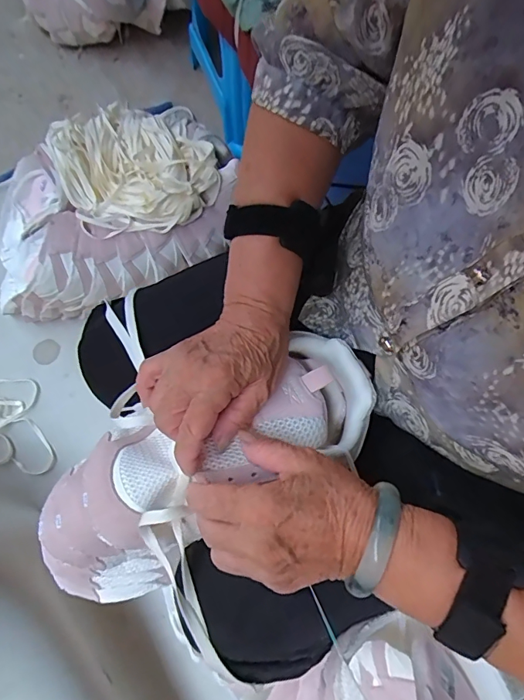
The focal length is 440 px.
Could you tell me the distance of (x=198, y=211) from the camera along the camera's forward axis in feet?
2.273

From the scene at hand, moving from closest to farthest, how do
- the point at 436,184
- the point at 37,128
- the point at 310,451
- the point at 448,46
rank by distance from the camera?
1. the point at 448,46
2. the point at 436,184
3. the point at 310,451
4. the point at 37,128

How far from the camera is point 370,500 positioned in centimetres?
25.7

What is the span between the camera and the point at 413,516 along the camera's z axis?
254 mm

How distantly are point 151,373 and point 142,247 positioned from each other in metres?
0.424

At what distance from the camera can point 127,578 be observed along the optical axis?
41.2cm

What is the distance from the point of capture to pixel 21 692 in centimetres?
53.8

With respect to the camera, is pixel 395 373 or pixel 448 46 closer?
pixel 448 46

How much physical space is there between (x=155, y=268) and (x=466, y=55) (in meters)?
0.583

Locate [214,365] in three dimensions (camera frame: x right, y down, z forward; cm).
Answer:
(-3.2, 1.0, 29.7)

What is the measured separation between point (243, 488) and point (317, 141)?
0.770ft

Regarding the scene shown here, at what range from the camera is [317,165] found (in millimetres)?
314

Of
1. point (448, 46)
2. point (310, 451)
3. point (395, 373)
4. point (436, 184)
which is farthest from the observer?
point (395, 373)

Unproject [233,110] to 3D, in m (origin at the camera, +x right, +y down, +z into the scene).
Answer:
(-0.056, -0.457, 0.849)

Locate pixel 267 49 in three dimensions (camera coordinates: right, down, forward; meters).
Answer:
(0.003, -0.198, 0.292)

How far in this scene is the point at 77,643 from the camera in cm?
62.2

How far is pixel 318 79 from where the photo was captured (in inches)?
11.27

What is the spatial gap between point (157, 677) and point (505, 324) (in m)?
0.773

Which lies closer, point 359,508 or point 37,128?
point 359,508

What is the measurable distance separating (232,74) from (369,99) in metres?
0.568

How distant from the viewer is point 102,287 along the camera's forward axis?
0.708 meters

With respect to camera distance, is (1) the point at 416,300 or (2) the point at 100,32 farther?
(2) the point at 100,32

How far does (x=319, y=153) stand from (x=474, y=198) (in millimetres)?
124
